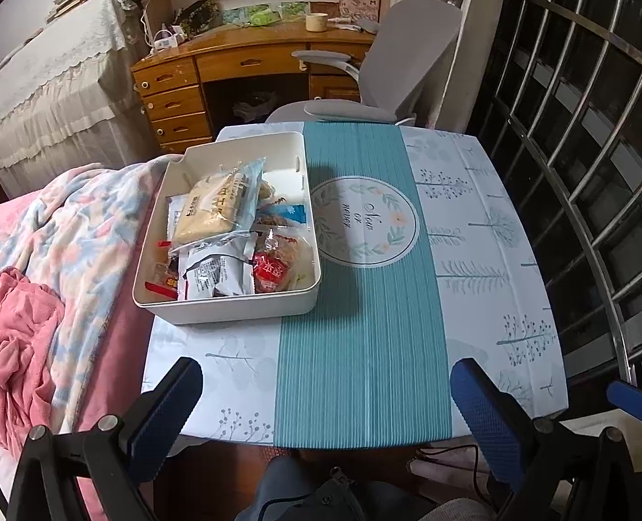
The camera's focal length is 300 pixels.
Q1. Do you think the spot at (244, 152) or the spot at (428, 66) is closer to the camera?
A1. spot at (244, 152)

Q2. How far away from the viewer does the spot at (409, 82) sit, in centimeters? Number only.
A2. 69.8

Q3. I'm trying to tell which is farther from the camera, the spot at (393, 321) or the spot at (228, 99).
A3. spot at (228, 99)

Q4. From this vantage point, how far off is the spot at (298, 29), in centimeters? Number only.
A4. 104.3

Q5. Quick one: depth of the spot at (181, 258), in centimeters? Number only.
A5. 37.9

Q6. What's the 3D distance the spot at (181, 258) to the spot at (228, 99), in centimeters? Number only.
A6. 144.0

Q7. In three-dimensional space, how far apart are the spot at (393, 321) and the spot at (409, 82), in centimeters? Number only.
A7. 66.9

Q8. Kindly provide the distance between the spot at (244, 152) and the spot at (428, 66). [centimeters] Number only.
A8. 52.6

